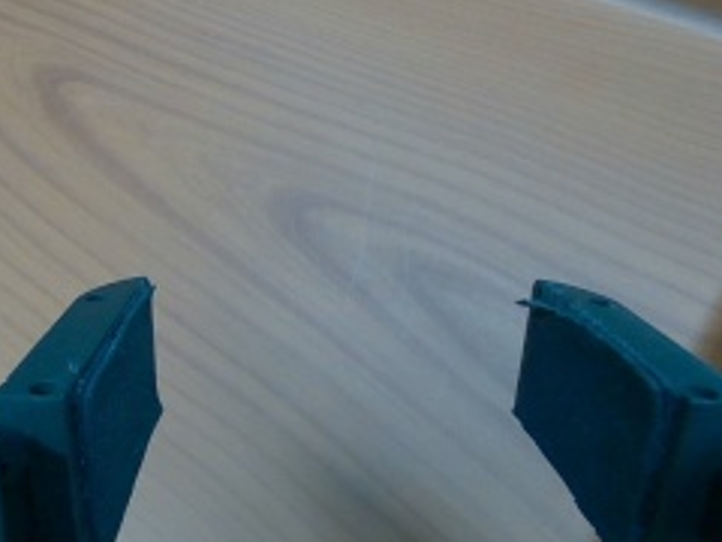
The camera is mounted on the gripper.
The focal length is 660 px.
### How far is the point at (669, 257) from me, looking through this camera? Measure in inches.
6.6

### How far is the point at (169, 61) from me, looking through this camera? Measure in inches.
8.2

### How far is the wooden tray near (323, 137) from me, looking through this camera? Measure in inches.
7.5

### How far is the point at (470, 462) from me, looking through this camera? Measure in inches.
5.6

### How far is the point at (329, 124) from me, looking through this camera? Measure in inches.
7.6

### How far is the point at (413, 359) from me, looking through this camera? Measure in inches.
6.1

